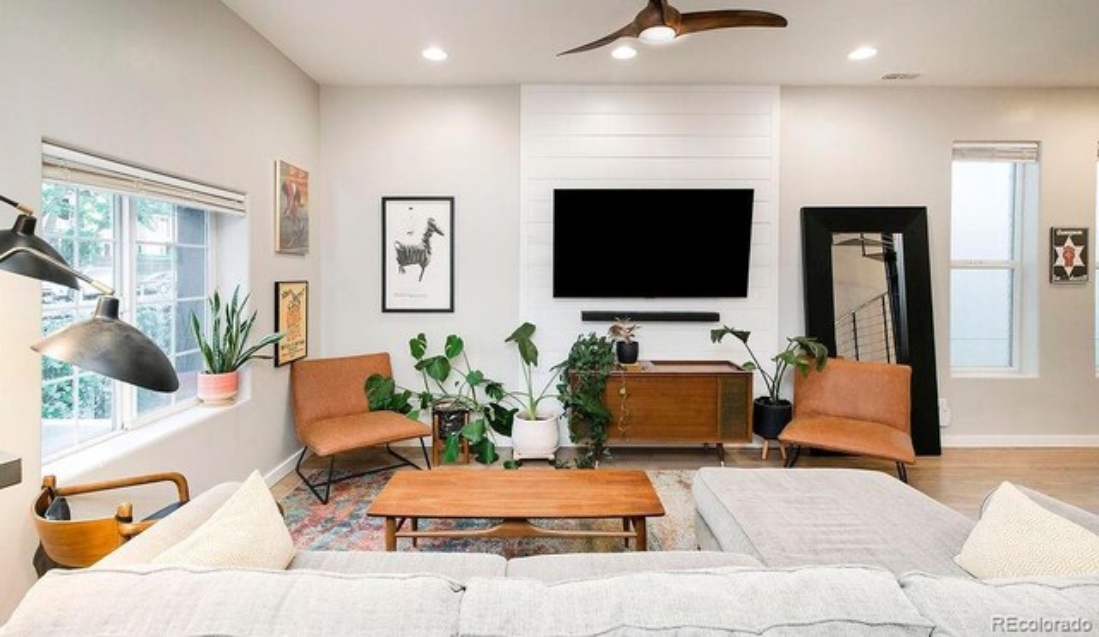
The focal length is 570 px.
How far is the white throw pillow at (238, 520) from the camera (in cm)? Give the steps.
Edges: (154, 558), (294, 558)
Actual size ≈ 35.6 cm
Size in the image = 294 - 154 = 140 px
Distance from the camera = focal length * actual size / size in the image = 570 * 35.6 / 140 = 144.9 cm
